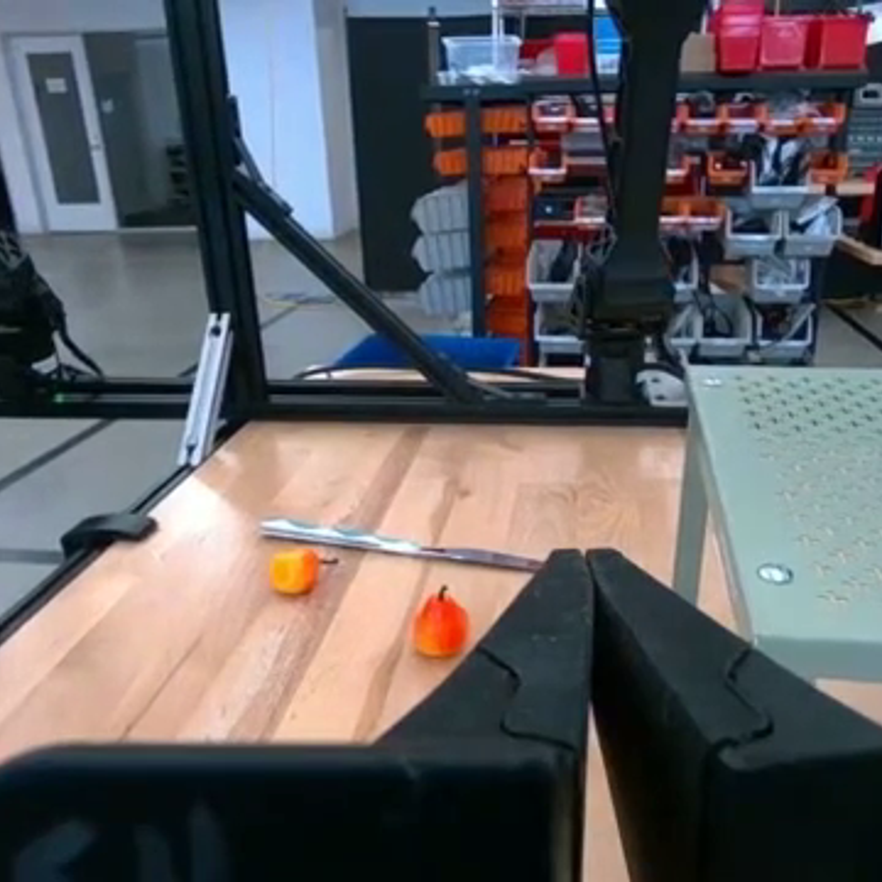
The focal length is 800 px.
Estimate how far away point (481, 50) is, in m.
2.647
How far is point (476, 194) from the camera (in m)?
2.605
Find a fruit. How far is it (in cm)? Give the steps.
Location: (442, 616)
Opposite edges: (441, 586), (441, 657)
Apparent span = 657 - 586 = 71 px
Actual span ≈ 3.8 cm
Depth = focal length · actual span / apparent span = 800 · 3.8 / 71 = 42.8 cm
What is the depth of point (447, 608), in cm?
43.1
